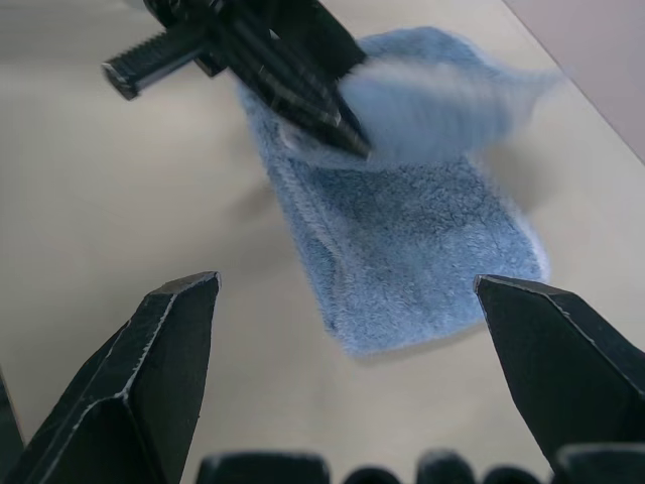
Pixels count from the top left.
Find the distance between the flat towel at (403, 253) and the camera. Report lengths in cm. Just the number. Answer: 21.6
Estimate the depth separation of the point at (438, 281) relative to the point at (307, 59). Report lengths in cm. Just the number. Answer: 6.7
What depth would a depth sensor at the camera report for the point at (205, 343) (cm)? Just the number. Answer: 9.0
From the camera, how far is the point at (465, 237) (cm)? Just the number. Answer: 22.4
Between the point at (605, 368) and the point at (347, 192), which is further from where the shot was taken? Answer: point at (347, 192)
